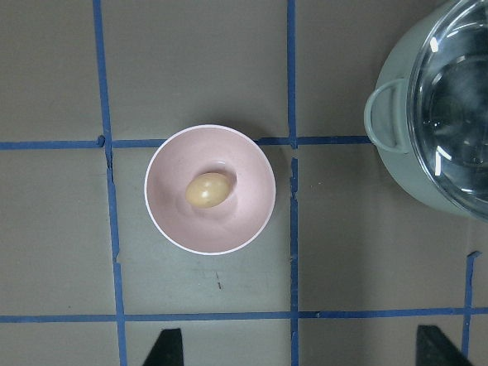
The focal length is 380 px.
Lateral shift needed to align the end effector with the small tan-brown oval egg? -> 8.4 cm to the left or so.
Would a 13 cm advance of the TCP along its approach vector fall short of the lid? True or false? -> true
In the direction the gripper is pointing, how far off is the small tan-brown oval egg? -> 31.2 cm ahead.
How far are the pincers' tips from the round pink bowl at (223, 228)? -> About 34.4 cm straight-line.
